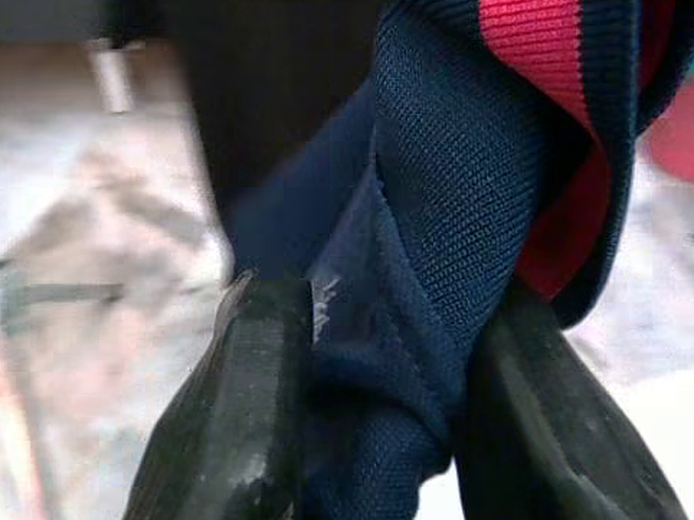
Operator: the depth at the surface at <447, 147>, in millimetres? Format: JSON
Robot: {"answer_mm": 72}
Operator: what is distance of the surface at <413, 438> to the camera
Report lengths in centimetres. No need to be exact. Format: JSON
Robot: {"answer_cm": 7}
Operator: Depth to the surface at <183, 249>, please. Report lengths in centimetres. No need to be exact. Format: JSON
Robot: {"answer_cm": 97}
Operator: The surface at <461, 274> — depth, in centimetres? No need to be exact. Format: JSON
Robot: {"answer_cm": 7}
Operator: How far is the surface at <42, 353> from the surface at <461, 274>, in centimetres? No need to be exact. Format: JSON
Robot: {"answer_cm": 90}
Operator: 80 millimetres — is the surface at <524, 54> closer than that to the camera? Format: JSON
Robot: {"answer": true}
